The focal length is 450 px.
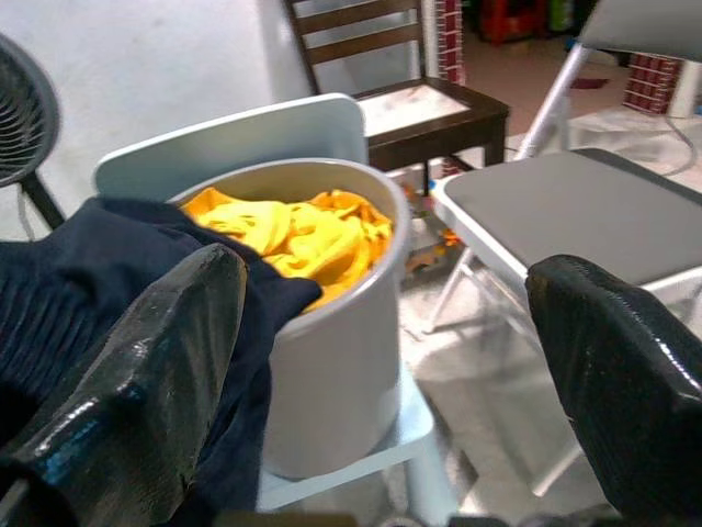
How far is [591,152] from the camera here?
872 mm

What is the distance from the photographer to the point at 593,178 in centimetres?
79.3

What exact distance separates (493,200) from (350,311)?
1.554 feet

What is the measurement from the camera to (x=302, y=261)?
0.44 metres

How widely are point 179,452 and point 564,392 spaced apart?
0.236ft

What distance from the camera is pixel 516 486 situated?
79.4 centimetres

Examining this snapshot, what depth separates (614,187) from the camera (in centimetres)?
76.5

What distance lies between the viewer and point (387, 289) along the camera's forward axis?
39.9cm

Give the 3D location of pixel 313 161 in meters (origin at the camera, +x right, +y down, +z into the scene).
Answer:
(-0.049, -0.125, 0.581)

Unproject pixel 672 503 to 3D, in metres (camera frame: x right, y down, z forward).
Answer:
(0.045, 0.034, 0.062)

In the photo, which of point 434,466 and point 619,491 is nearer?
point 619,491

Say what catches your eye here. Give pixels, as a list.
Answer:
- bucket (330, 362)

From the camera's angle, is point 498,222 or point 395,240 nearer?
point 395,240

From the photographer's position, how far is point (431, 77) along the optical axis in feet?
4.18

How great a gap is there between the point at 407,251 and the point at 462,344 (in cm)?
70.7

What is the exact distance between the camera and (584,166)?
0.83 m

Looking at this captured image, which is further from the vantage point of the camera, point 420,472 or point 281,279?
point 420,472

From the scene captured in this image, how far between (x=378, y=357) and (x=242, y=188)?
0.29 m
